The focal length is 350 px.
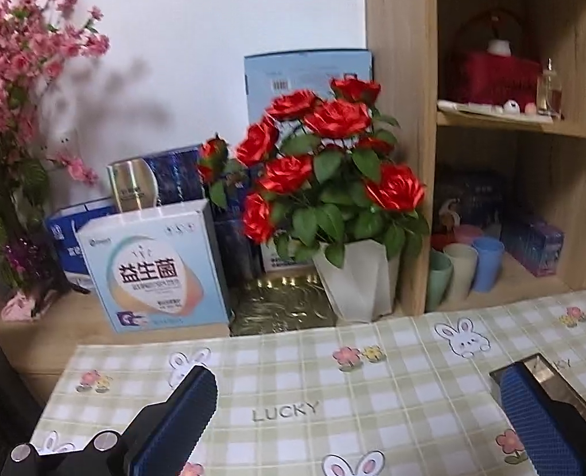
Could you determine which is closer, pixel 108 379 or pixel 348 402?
pixel 348 402

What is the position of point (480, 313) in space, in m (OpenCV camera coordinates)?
(0.344, 0.138, 0.575)

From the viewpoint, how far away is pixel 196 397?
9.7 centimetres

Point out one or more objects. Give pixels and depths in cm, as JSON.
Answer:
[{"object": "mat", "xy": [302, 458], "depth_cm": 36.8}]

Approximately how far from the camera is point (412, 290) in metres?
0.589

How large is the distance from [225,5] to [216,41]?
94 mm

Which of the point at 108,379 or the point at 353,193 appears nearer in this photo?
the point at 353,193

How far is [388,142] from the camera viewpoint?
0.447m

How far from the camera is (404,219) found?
0.490 metres

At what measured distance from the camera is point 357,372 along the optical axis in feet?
1.615

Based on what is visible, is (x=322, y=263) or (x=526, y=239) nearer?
(x=322, y=263)

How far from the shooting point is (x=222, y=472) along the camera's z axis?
35.8 cm

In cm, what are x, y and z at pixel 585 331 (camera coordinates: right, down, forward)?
(53.2, 16.6, 46.9)

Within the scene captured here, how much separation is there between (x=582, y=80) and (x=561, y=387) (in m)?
0.627

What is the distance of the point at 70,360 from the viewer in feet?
1.869

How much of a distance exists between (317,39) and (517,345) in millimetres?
767

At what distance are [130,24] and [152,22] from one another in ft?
0.205

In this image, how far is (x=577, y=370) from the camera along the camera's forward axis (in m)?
0.393
